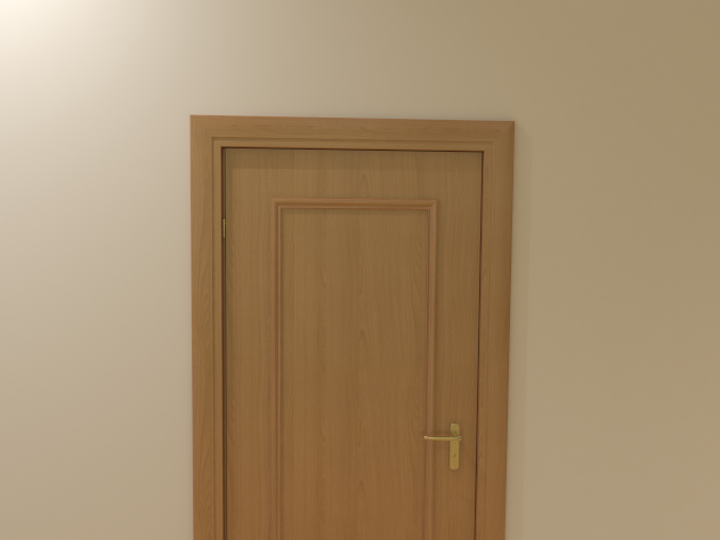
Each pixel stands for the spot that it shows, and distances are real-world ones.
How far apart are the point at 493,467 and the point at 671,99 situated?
1337 millimetres

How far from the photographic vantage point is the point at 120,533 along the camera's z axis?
3.21 metres

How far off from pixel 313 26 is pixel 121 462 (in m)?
1.51

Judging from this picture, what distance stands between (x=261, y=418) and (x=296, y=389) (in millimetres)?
144

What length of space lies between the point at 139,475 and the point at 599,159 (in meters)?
1.81

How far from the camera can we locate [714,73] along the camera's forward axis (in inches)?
132

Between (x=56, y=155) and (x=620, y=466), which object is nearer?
(x=56, y=155)

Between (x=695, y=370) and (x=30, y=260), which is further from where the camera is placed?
(x=695, y=370)

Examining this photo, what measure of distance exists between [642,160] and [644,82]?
0.82ft

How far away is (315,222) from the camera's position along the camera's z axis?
3.25 metres

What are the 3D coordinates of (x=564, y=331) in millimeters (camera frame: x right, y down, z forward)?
(676, 205, 3344)

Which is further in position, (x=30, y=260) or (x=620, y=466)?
(x=620, y=466)

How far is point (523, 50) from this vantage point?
10.8ft

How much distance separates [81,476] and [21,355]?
43cm

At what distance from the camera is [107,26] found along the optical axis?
3.16 metres

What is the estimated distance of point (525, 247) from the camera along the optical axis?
332 cm

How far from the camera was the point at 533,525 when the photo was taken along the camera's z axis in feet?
11.0

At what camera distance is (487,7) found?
3.28m

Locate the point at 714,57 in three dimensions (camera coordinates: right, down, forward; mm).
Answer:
(1159, -691, 3362)

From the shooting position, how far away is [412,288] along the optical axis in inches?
130

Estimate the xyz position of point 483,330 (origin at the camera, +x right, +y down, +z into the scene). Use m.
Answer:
(0.40, 0.20, 3.30)
